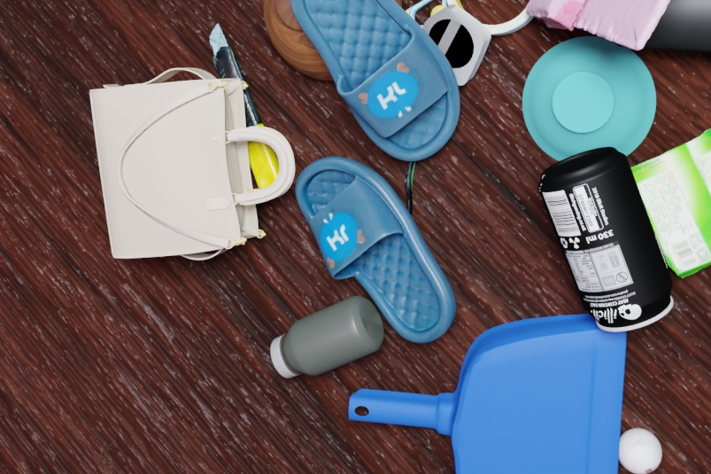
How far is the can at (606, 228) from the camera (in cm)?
71.0
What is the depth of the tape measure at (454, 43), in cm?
76.9
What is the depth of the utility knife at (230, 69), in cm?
85.1
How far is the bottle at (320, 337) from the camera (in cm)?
81.9
